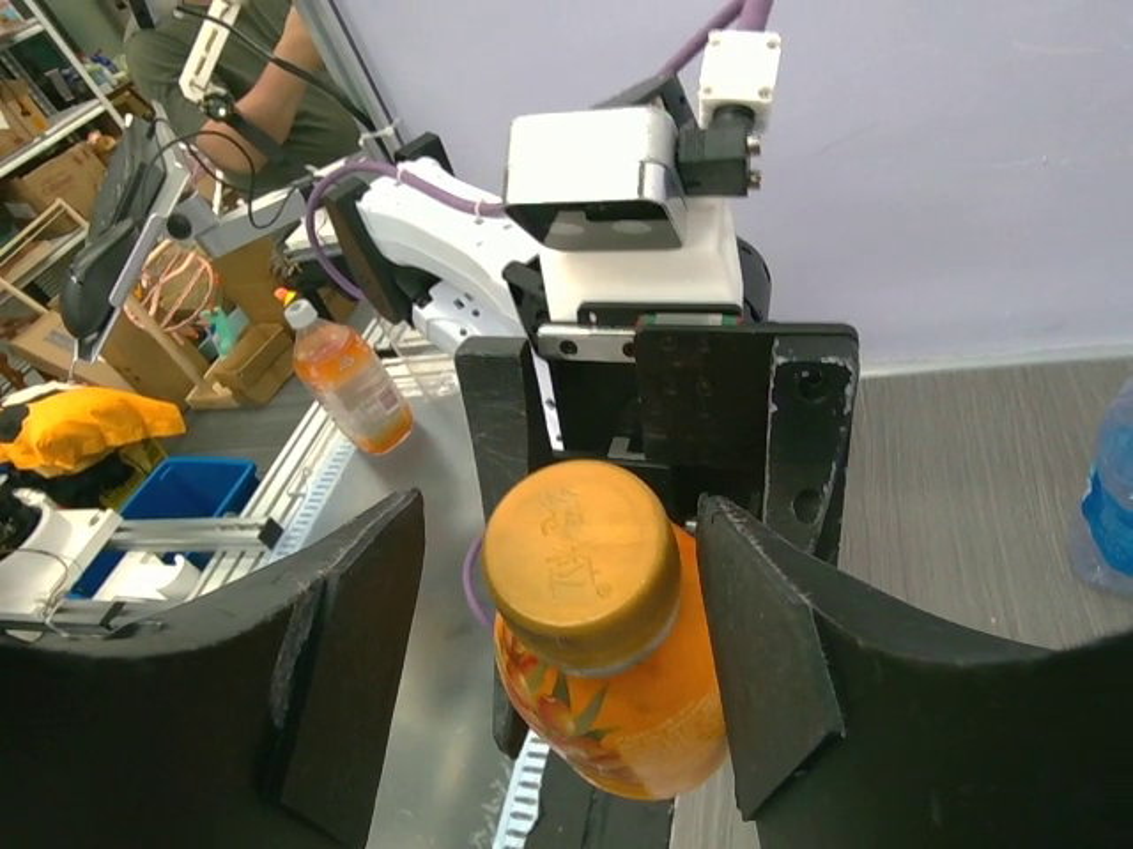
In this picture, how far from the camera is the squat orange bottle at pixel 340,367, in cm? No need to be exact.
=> 77 cm.
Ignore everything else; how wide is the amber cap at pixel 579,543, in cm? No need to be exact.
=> 4 cm.
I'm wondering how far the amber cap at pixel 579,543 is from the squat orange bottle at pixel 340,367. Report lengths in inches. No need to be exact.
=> 27 in.
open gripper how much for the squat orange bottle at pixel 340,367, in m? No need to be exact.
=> 0.08 m.
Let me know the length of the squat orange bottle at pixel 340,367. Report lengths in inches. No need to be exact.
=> 8 in.
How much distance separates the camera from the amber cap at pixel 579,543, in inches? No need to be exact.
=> 5 in.
